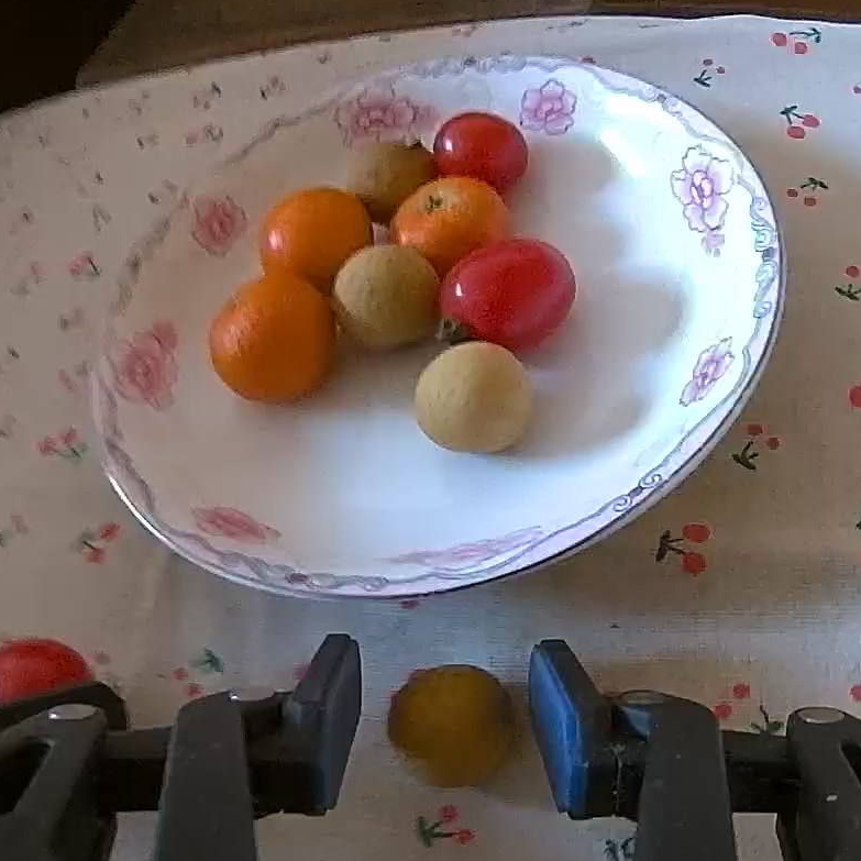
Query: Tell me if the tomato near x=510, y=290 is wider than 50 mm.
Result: No.
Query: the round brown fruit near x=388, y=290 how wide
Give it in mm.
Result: Approximately 27 mm.
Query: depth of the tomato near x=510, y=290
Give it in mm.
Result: Approximately 194 mm.
